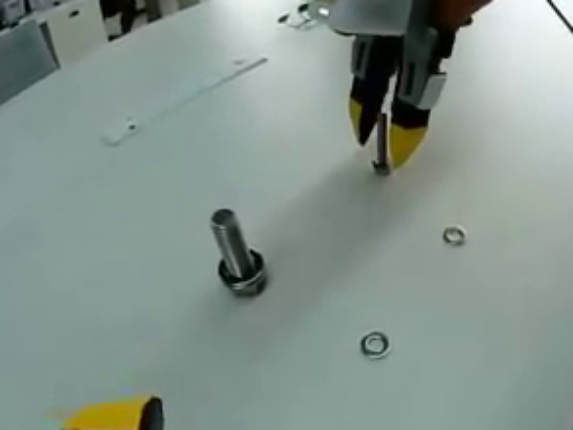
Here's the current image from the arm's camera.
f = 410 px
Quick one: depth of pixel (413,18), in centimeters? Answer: roughly 25.3 centimeters
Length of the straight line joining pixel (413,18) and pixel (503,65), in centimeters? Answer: roughly 40.1 centimeters
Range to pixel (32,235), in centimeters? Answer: roughly 39.8 centimeters
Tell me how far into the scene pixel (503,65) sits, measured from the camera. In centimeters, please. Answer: roughly 55.2 centimeters
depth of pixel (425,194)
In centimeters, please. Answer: roughly 34.7 centimeters
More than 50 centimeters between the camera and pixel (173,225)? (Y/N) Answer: N
